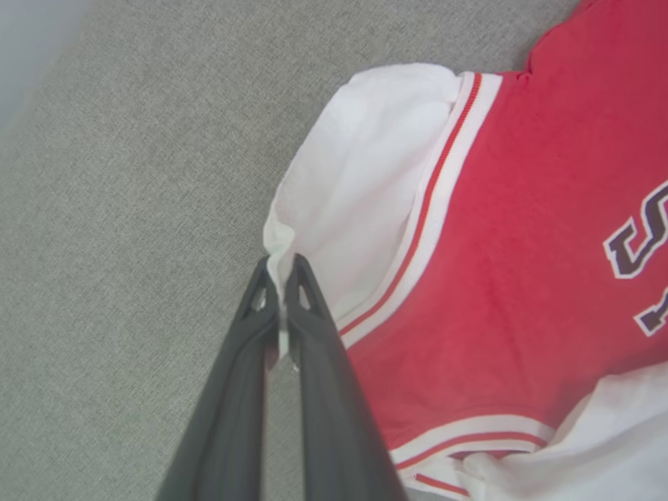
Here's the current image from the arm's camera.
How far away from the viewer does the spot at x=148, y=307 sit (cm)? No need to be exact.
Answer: 20 centimetres
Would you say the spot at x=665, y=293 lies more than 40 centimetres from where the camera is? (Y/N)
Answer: N
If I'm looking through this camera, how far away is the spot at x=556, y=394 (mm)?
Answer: 187 millimetres
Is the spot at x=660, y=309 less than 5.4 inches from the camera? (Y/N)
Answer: N
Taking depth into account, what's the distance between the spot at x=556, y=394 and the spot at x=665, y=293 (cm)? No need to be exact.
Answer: 7 centimetres
